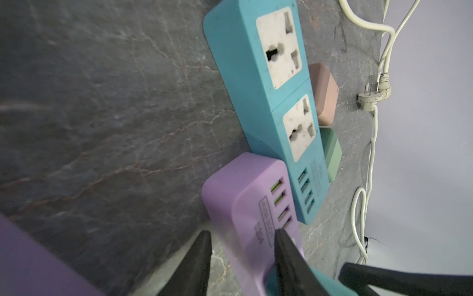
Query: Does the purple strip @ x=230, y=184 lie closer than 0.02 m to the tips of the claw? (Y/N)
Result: N
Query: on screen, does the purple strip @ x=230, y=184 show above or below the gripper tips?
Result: above
